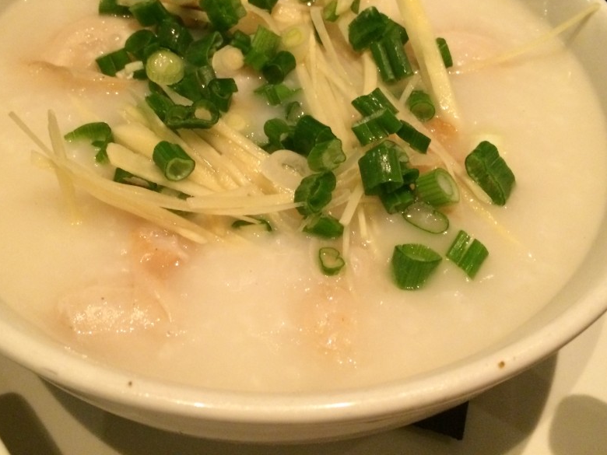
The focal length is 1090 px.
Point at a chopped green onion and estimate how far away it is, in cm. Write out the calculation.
Position in the image: (490, 172)
Endpoints: (476, 146), (506, 201)
Apparent size = √((506 - 476)² + (201 - 146)²) = 63 px
True size ≈ 1.4 cm
Distance from the camera = focal length × true size / apparent size = 1090 × 1.4 / 63 = 24.2 cm
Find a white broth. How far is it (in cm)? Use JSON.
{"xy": [265, 271], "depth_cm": 23.9}
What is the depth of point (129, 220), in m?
0.25
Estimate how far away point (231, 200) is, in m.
0.24
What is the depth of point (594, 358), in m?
0.24
